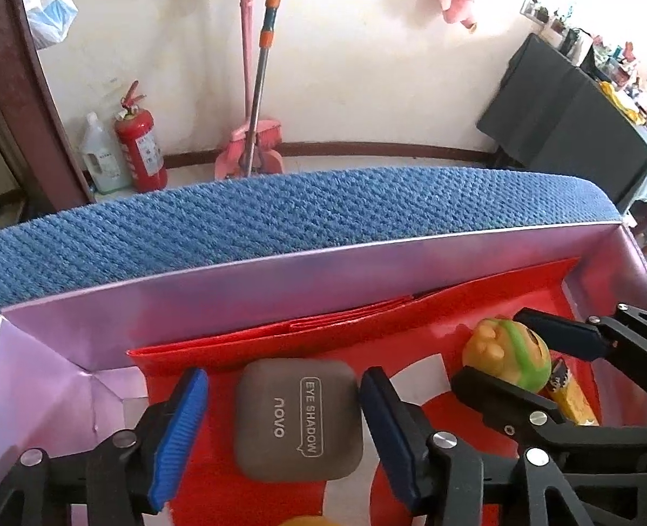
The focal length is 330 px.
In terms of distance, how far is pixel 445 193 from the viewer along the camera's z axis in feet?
0.713

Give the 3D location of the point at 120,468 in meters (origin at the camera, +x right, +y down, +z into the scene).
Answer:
(-0.045, 0.047, 0.055)

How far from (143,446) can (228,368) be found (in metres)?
0.060

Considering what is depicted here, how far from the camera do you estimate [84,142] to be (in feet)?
2.615

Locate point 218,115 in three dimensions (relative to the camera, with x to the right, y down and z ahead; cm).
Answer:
(-33.0, -49.3, 99.1)

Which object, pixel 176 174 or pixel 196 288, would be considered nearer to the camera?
pixel 196 288

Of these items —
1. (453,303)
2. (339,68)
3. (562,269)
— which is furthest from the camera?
(339,68)

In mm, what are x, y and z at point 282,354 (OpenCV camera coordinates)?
(-16, 36, 128)

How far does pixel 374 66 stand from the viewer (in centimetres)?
95.6

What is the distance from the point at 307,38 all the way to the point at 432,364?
3.208 ft

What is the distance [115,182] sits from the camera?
963 mm

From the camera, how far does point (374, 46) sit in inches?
34.91

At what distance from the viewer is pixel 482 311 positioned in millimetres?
163

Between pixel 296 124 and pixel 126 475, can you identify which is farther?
pixel 296 124

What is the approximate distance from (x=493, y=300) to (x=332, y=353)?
0.093 metres

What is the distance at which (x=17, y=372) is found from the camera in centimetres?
6.2

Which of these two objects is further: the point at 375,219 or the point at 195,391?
the point at 375,219

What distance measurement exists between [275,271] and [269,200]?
4.00 inches

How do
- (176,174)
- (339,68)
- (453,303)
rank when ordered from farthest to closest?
(176,174) > (339,68) > (453,303)

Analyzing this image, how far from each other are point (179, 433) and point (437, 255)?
9.9 cm

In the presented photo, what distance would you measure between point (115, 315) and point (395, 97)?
4.016 ft

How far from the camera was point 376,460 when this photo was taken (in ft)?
0.396

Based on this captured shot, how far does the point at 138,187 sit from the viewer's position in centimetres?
98.9
